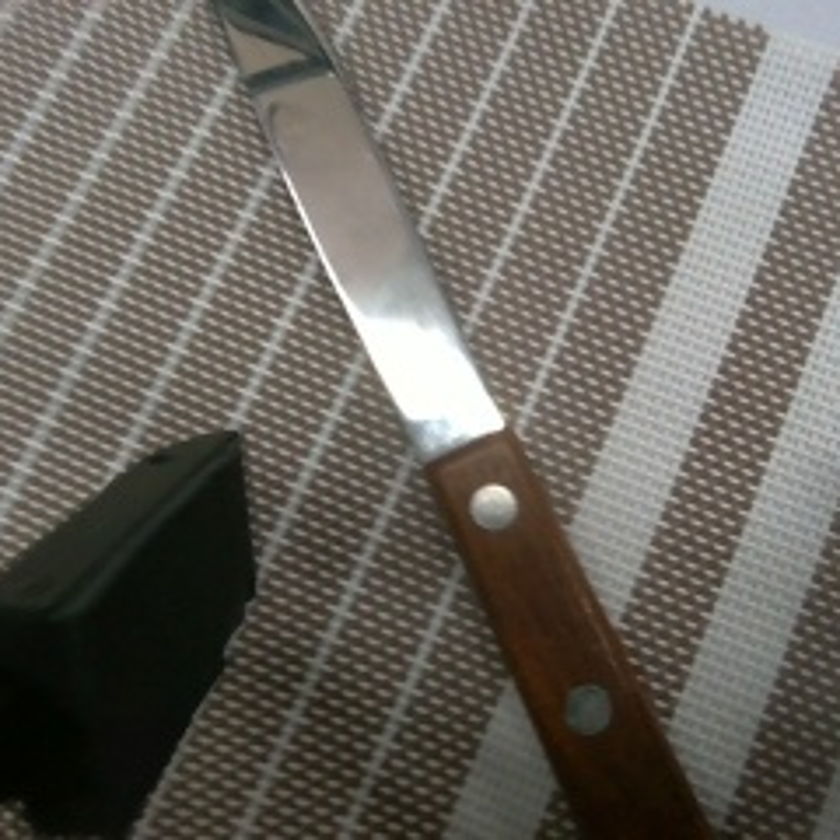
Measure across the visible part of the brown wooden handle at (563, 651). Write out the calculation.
Actual size ≈ 1.3 cm
Opposite edges: (515, 675), (610, 629)
Size in the image = sqrt((610 - 515)^2 + (675 - 629)^2) = 106 px
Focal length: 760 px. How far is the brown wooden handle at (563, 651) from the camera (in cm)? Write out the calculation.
Depth = focal length * actual size / size in the image = 760 * 1.3 / 106 = 9.3 cm
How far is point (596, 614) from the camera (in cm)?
9.8
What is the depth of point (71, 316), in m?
0.112
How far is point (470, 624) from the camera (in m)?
0.105
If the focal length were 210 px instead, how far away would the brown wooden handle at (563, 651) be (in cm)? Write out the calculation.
Depth = focal length * actual size / size in the image = 210 * 1.3 / 106 = 2.6 cm
